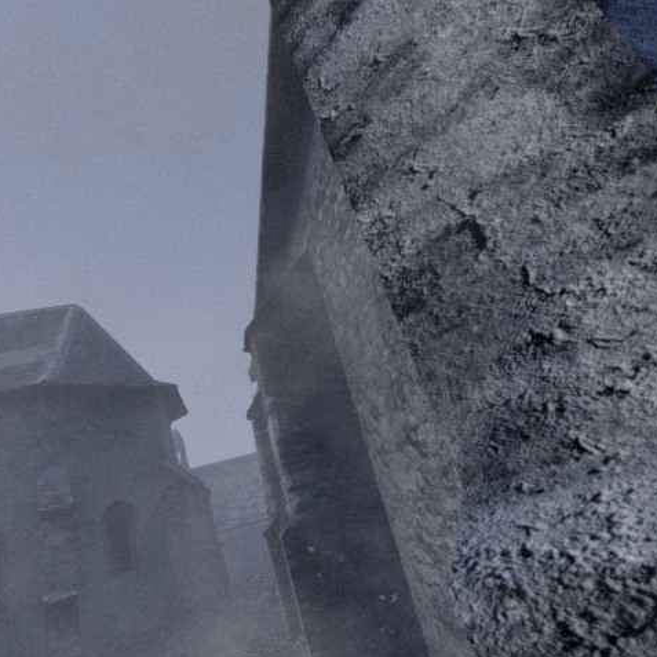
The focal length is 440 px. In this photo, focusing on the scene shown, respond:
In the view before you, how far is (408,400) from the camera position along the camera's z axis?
410 centimetres

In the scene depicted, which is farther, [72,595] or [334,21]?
[72,595]

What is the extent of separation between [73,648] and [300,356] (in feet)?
27.6

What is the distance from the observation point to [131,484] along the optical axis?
41.1 ft

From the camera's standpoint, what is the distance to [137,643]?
1092 cm

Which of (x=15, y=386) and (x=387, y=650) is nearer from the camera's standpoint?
(x=387, y=650)

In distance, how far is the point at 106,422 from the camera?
12.8 metres

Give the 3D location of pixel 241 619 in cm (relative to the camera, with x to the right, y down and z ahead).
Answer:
(-220, 736, 1110)

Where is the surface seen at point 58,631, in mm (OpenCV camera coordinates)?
(-5533, 6210, 8940)

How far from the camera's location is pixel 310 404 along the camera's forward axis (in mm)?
5618

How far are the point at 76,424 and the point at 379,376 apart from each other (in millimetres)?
10774

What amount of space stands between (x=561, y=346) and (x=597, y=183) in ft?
0.96

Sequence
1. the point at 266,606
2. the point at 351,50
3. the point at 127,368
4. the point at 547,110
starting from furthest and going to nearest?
the point at 127,368, the point at 266,606, the point at 351,50, the point at 547,110

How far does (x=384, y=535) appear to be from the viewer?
5.16 m

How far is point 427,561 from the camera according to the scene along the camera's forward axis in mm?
4328

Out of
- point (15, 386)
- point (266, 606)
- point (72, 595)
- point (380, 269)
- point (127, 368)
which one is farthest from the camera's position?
point (127, 368)

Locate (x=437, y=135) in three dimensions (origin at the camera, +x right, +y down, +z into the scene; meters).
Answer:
(0.24, -0.43, 0.99)

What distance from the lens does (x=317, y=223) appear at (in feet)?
19.2

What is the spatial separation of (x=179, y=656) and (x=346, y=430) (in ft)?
25.7

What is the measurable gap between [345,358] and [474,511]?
194 inches

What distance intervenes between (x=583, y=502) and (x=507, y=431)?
0.18 metres

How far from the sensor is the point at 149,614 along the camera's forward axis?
11.4m

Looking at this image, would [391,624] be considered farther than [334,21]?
Yes
